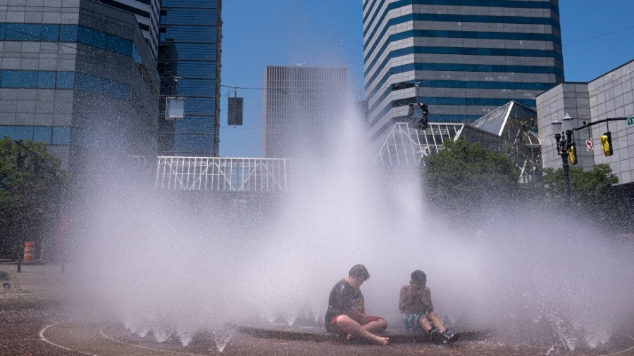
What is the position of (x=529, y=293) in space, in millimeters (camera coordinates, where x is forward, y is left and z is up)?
(13211, -5495, -2980)

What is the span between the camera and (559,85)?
149 ft

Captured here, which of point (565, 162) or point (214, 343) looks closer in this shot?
point (214, 343)

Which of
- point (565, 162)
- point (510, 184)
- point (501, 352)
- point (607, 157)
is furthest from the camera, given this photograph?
point (607, 157)

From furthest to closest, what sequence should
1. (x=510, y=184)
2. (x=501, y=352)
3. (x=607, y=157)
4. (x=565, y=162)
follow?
(x=607, y=157) → (x=510, y=184) → (x=565, y=162) → (x=501, y=352)

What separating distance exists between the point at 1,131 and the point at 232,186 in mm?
20139

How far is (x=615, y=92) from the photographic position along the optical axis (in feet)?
132

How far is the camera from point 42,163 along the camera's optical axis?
26.4 meters

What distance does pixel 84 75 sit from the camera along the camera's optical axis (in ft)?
144

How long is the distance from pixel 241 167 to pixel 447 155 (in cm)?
2454

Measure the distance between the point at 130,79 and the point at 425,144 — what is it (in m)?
28.8

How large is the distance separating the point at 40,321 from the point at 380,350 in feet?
22.2

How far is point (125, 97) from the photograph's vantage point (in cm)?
4609

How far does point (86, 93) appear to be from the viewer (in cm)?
4372

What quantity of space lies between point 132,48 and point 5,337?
144 feet

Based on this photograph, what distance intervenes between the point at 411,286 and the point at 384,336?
1226mm

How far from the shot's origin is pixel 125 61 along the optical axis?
46.7 meters

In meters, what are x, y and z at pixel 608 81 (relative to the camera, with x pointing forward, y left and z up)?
(41.47, -23.66, 7.81)

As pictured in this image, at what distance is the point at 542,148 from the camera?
164 ft

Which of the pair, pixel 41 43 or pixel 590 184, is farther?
pixel 41 43

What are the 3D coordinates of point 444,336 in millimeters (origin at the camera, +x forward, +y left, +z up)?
(7625, -1909, -2372)

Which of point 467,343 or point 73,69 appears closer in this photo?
point 467,343

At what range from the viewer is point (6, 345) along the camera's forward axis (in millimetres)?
7359
